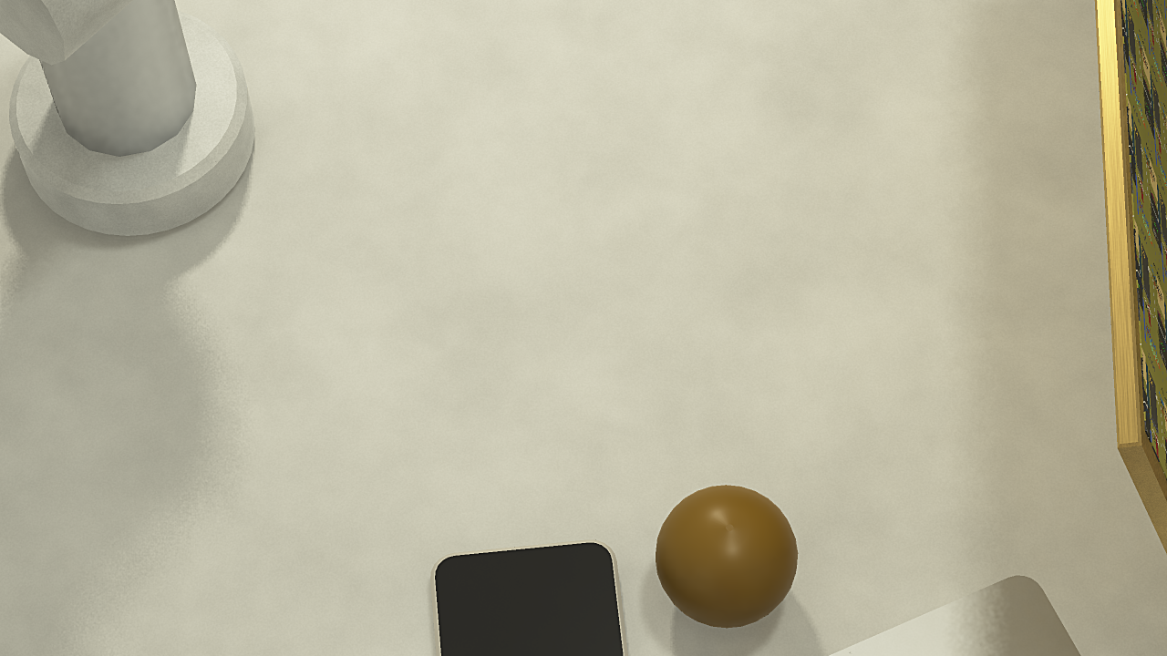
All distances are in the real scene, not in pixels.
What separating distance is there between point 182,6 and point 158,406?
207mm

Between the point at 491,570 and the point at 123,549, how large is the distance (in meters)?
0.153

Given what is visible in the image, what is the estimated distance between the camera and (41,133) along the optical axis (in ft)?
3.569

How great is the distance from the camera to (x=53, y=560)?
1.031m

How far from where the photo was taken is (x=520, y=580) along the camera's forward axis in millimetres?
1016

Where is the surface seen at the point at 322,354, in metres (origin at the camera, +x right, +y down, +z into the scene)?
(-0.112, 0.012, 1.075)

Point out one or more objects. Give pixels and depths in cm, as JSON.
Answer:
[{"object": "ball", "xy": [726, 556], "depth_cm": 97.1}]

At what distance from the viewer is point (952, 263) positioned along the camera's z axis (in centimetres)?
109.4

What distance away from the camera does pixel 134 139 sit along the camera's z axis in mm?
1073

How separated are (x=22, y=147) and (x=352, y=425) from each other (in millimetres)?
190

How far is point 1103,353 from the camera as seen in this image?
3.519 feet

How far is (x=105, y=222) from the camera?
1.090 m

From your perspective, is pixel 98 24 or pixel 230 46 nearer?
pixel 98 24

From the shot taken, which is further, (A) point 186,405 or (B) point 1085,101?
(B) point 1085,101

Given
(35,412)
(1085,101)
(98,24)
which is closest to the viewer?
(98,24)

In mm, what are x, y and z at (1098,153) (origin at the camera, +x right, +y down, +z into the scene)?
(230, -78, 1120)

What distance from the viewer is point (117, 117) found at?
105.6cm

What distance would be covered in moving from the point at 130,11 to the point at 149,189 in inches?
3.94
